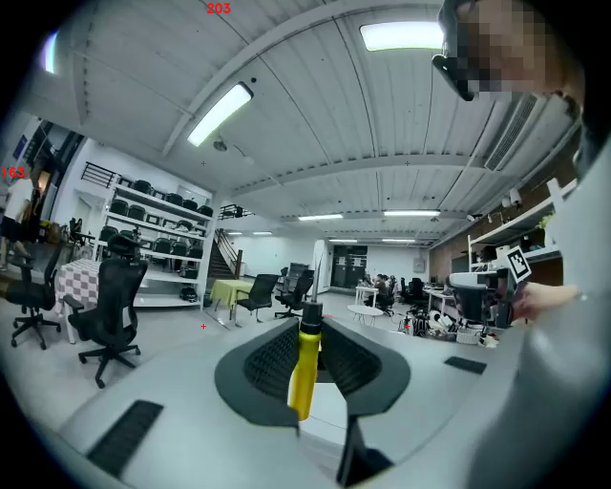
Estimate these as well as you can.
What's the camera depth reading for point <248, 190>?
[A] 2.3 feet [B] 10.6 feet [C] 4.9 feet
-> [B] 10.6 feet
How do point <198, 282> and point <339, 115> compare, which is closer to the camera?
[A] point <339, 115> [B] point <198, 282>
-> [A] point <339, 115>
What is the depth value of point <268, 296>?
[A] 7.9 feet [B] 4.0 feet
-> [A] 7.9 feet
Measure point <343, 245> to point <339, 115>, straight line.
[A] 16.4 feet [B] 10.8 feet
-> [A] 16.4 feet
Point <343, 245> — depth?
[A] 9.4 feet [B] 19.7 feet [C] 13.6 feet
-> [B] 19.7 feet
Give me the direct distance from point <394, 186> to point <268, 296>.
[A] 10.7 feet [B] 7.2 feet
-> [A] 10.7 feet
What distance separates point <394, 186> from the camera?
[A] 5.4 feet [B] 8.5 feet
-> [B] 8.5 feet
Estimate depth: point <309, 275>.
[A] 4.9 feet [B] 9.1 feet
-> [B] 9.1 feet
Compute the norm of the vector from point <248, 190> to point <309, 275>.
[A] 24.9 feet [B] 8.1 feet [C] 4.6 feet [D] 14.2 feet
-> [B] 8.1 feet
